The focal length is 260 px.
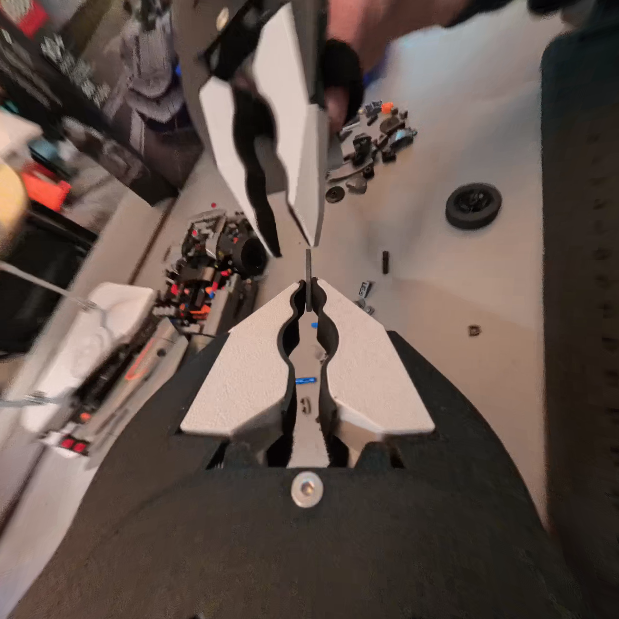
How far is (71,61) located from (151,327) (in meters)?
0.349

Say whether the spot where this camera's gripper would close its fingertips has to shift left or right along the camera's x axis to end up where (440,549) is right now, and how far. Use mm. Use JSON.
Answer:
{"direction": "right", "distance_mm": 21}

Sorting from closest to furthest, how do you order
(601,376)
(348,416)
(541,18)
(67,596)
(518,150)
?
(67,596) → (348,416) → (601,376) → (518,150) → (541,18)

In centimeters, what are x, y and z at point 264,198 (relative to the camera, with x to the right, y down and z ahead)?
(-2.8, -6.7, 15.8)

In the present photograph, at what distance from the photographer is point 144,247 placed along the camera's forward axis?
434mm

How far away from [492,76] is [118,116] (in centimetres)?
47.8

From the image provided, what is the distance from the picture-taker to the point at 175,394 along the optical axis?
2.84 inches

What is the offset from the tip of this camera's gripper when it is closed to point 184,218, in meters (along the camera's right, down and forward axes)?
(-0.204, -0.133, 0.272)

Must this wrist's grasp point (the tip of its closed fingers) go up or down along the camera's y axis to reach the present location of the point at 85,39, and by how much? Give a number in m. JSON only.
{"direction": "up", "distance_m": 0.315}

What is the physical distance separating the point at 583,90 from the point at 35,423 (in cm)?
71.5

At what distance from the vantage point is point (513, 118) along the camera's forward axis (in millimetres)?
265

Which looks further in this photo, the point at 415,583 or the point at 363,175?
the point at 363,175

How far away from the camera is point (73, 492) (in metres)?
0.292

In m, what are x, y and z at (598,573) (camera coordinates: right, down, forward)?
(0.147, 0.134, 0.132)

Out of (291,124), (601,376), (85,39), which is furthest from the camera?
(85,39)

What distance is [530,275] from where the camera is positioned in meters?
0.208

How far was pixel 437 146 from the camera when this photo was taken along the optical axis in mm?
288

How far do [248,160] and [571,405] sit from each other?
0.246 meters

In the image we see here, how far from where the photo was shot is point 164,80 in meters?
0.404

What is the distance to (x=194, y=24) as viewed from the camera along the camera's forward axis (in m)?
0.136

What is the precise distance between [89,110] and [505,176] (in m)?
0.496

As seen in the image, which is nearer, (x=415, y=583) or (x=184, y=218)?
(x=415, y=583)

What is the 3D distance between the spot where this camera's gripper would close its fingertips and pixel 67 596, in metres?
0.132

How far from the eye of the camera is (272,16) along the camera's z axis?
117mm

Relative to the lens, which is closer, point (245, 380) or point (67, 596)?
point (67, 596)

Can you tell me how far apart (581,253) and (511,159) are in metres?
0.123

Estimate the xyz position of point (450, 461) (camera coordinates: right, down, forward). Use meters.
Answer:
(0.031, 0.034, 0.057)
